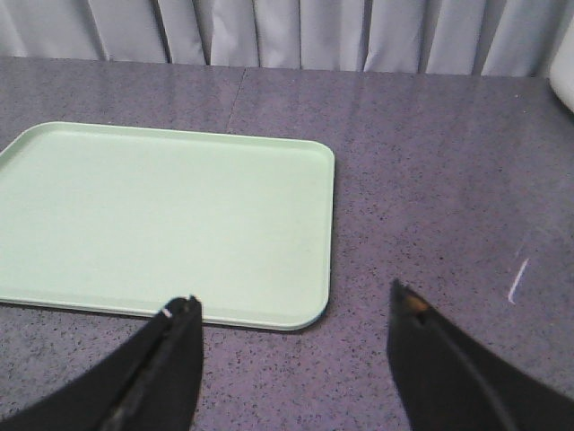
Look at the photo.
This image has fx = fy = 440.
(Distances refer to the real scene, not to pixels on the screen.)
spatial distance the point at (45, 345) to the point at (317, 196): 28 cm
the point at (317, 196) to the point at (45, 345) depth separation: 13 cm
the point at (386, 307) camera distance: 36 cm
